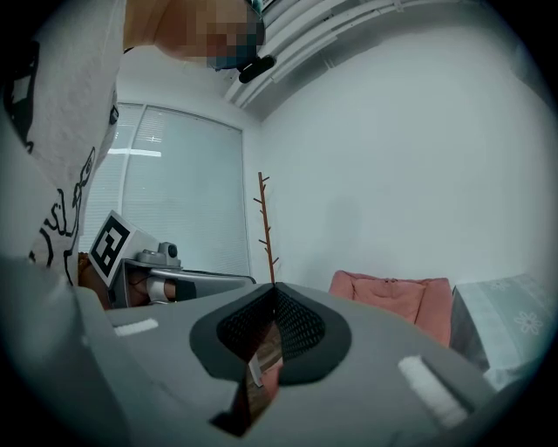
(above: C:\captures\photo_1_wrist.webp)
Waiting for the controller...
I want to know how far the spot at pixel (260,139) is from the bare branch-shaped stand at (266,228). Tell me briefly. Around 1167 millimeters, point to point.
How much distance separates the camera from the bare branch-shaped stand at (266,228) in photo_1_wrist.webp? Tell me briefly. Close to 1201 millimeters.
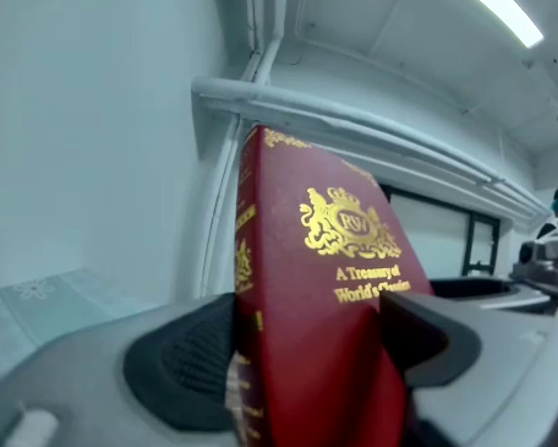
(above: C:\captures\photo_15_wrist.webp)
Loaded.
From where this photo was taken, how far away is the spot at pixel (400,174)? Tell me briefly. Looks like 1683 millimeters.
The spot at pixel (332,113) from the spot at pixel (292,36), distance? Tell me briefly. It comes to 1178 millimeters.
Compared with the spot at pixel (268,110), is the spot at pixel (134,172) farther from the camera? Nope
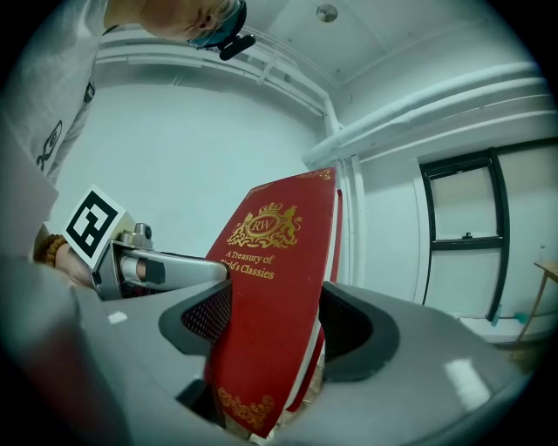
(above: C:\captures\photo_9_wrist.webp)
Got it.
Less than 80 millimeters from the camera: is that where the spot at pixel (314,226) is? Nope
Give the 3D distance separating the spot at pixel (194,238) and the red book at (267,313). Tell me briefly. Approximately 1019 millimeters.
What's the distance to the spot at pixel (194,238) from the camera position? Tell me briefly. The camera is 890 millimeters from the spot at pixel (194,238).
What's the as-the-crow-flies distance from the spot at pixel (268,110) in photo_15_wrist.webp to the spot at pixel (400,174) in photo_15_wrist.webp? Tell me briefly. Somewhere around 1511 millimeters.
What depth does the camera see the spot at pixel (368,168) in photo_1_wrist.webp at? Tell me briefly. It's roughly 745 millimeters from the lens.
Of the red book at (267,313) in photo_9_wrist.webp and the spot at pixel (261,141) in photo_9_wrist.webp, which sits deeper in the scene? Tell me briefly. That would be the spot at pixel (261,141) in photo_9_wrist.webp.
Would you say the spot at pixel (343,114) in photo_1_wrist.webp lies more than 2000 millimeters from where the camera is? Nope
